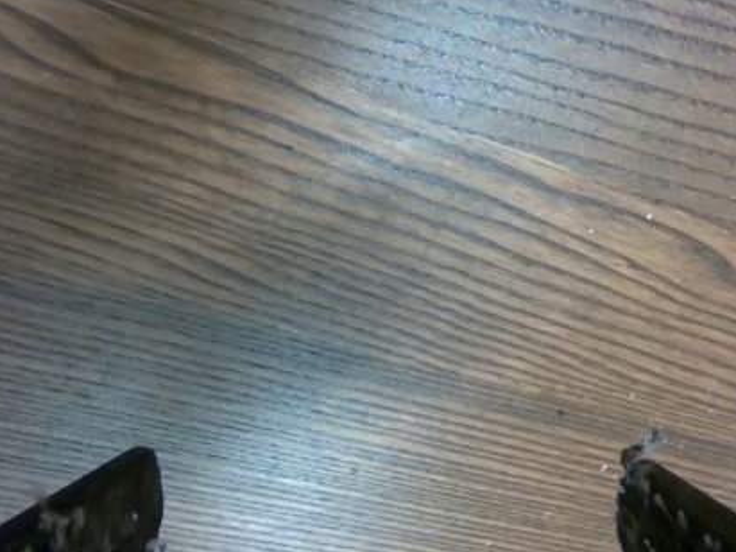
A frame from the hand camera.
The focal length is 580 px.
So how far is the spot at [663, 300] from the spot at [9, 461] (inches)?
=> around 8.3 in
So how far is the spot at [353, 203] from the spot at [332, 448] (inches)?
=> around 3.2 in
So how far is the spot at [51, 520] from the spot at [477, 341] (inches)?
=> around 5.4 in
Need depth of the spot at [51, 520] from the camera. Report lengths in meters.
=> around 0.069 m
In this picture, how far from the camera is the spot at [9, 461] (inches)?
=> around 7.0 in
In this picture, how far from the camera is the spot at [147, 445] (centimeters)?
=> around 18.3 cm
